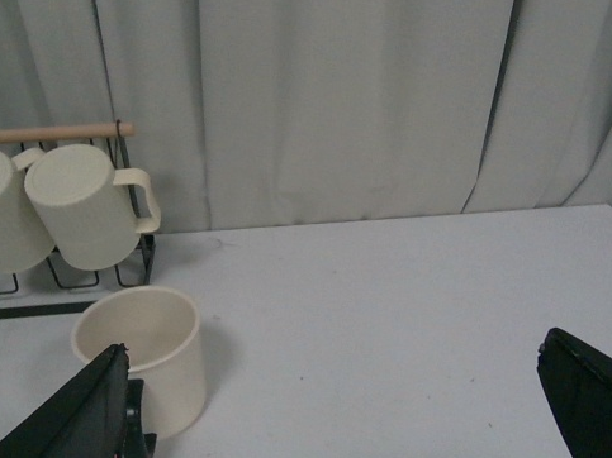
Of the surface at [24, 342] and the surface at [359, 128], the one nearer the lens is the surface at [24, 342].
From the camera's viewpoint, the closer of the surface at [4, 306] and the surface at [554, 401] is the surface at [554, 401].
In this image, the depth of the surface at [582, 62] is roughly fifty-six centimetres.
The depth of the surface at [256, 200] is sixty-two centimetres.
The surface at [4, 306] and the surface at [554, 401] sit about fifty-five centimetres from each other.
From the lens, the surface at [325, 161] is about sixty centimetres away.
